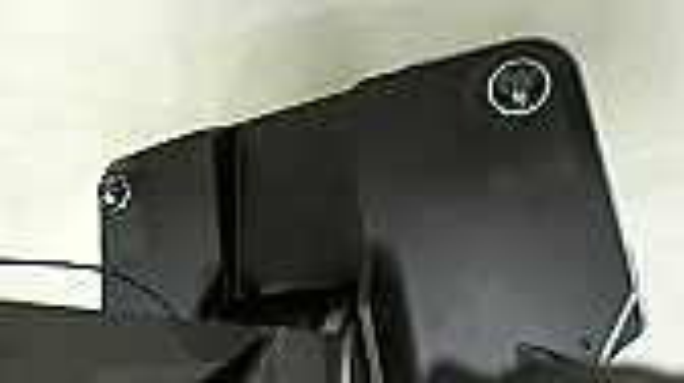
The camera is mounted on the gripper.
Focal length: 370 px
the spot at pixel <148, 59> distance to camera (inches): 34.2
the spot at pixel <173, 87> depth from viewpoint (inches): 33.2
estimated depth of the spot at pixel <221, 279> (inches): 17.9
